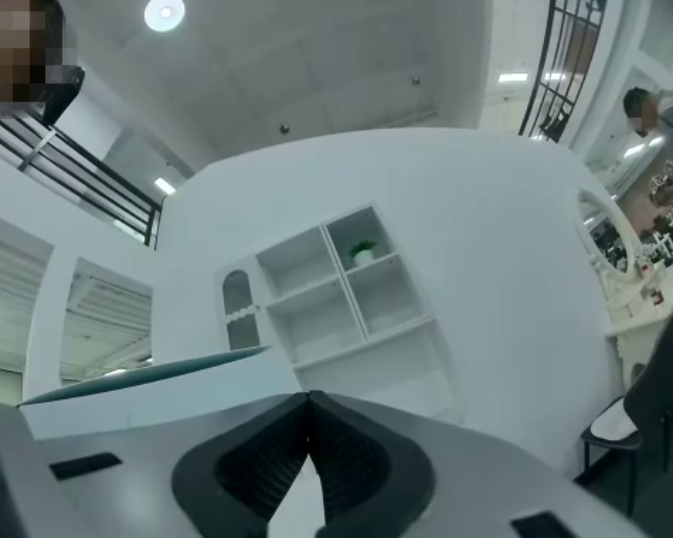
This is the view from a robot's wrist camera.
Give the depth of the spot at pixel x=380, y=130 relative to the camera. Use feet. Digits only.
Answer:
5.6
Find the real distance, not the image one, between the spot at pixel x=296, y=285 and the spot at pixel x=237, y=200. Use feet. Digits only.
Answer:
3.5
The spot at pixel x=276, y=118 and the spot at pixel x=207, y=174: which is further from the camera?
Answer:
spot at pixel x=276, y=118
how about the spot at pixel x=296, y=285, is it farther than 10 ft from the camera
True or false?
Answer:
false
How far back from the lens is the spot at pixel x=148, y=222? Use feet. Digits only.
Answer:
6.4
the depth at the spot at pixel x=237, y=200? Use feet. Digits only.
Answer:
5.7
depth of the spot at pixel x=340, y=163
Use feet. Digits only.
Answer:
5.3
